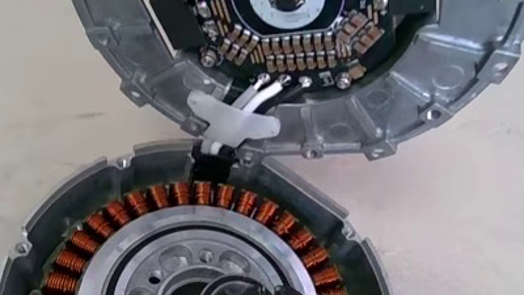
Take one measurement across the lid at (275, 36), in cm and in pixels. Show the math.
Actual size ~ 8.7 cm
Edge pixels: (89, 36), (523, 36)
Apparent size = 523 - 89 = 434 px
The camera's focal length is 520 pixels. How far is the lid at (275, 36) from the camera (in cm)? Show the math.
Distance = focal length * actual size / apparent size = 520 * 8.7 / 434 = 10.4 cm
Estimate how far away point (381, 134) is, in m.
0.12
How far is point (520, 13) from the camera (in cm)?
9.1
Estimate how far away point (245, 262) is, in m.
0.13
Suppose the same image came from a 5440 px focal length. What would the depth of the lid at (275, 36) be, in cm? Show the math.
Distance = focal length * actual size / apparent size = 5440 * 8.7 / 434 = 109.1 cm
